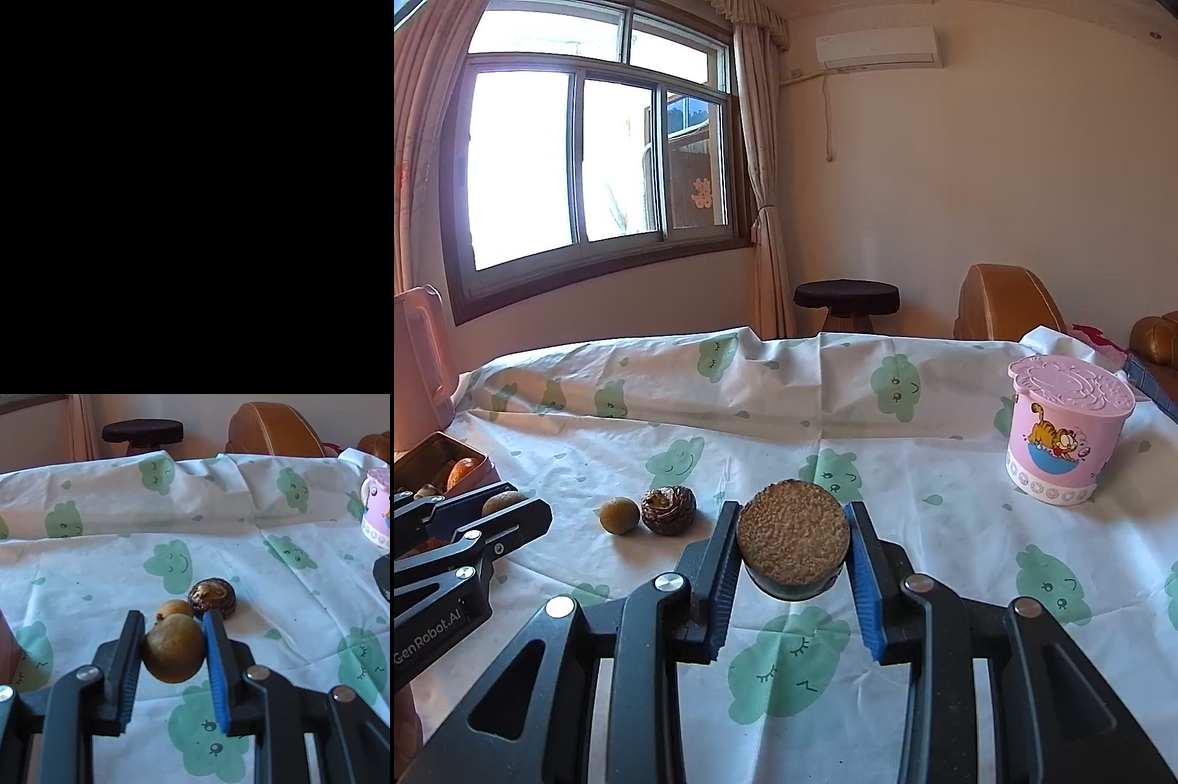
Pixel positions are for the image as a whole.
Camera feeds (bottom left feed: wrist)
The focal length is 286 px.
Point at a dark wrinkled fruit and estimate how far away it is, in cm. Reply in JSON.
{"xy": [212, 597], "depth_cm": 20.2}
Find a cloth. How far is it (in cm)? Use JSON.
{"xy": [98, 564], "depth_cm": 26.2}
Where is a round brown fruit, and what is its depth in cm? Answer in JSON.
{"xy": [173, 653], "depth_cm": 9.8}
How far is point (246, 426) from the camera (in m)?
1.465
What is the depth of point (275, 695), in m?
0.068
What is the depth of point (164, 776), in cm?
11.1
